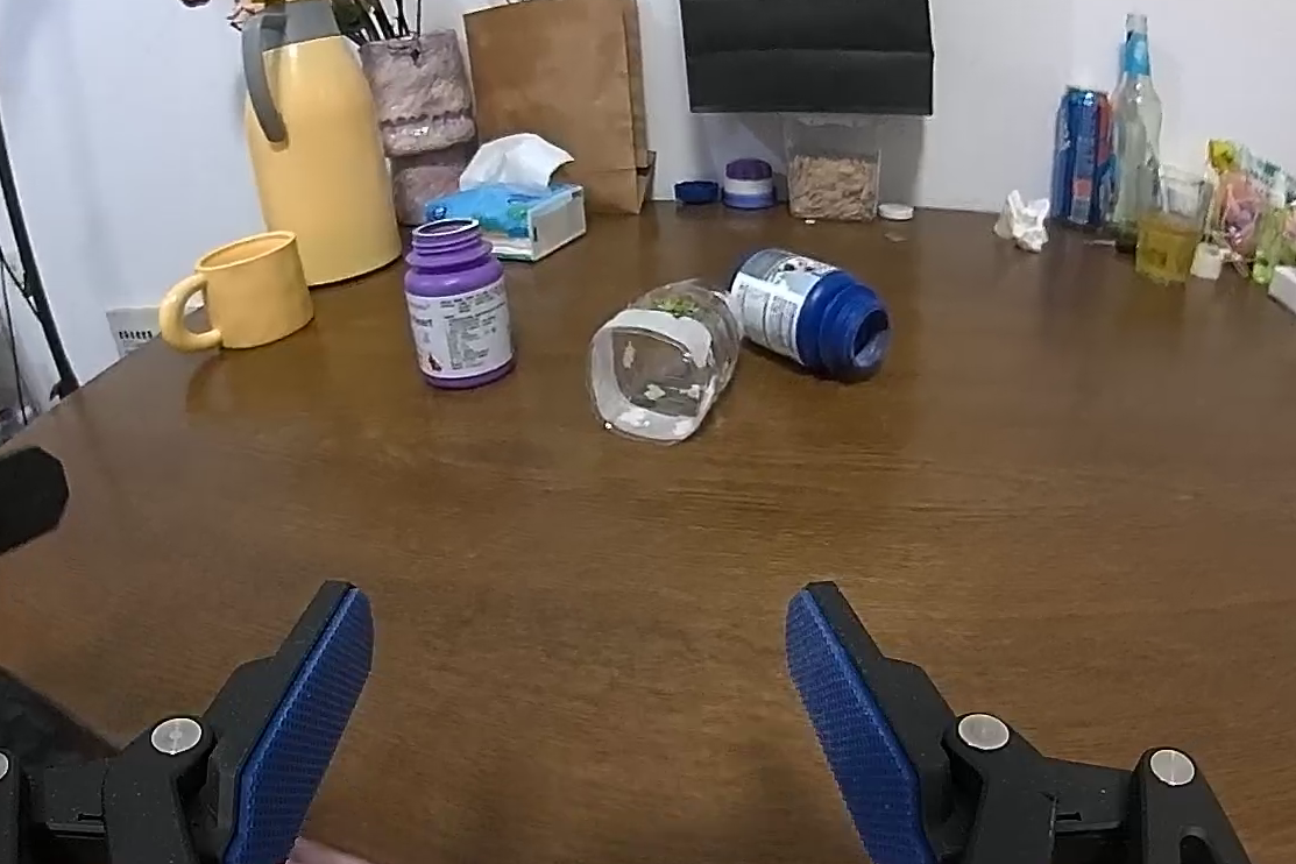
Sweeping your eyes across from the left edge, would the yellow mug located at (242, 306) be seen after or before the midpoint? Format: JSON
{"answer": "before"}
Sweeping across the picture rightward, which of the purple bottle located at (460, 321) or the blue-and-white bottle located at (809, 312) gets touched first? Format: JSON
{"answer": "the purple bottle"}
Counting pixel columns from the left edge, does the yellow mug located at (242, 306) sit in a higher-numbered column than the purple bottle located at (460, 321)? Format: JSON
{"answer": "no"}
